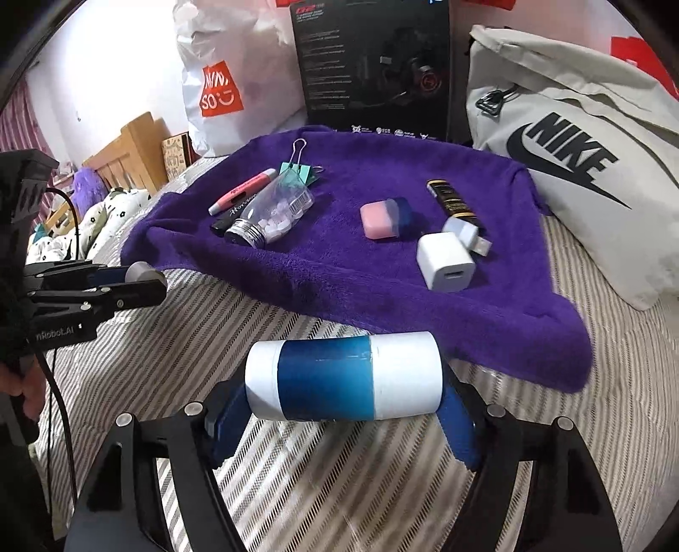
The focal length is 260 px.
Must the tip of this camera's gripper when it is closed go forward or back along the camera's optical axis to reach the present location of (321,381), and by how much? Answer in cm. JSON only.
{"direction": "back", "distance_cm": 3.8}

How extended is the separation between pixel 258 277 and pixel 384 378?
10.2 centimetres

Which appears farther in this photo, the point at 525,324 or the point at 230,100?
the point at 230,100

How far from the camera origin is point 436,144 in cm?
23.6

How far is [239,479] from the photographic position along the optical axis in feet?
0.333

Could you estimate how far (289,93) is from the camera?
305 mm

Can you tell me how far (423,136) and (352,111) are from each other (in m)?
0.105

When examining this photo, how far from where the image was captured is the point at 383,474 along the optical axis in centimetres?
10.1

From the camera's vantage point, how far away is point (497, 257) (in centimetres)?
17.1

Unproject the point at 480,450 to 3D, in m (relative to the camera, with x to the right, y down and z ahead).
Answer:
(0.040, 0.048, 0.059)

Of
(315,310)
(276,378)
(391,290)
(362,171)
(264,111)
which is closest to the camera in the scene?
(276,378)

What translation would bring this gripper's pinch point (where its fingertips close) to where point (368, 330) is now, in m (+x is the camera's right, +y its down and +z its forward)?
(0.012, -0.012, 0.021)

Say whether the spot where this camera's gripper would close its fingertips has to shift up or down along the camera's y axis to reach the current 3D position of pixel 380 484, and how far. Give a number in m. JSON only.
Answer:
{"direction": "down", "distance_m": 0.057}

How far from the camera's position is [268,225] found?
0.617ft

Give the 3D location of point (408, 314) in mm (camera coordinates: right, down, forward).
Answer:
(31, 13, 125)

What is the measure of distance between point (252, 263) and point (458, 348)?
0.127 metres

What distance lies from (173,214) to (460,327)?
0.891 ft

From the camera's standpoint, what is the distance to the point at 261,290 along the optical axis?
0.163 meters

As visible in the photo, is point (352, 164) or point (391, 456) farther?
point (352, 164)

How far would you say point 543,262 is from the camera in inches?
4.94

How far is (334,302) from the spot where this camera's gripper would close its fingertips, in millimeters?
33

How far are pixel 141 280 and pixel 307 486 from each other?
0.533 ft

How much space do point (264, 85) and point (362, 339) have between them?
1.215ft

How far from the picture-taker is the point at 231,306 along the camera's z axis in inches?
6.90

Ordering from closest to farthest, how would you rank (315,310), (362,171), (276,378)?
(276,378)
(315,310)
(362,171)

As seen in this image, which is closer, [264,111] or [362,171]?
[362,171]

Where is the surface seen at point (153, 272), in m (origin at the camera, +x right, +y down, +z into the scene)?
(-0.135, -0.011, 0.149)
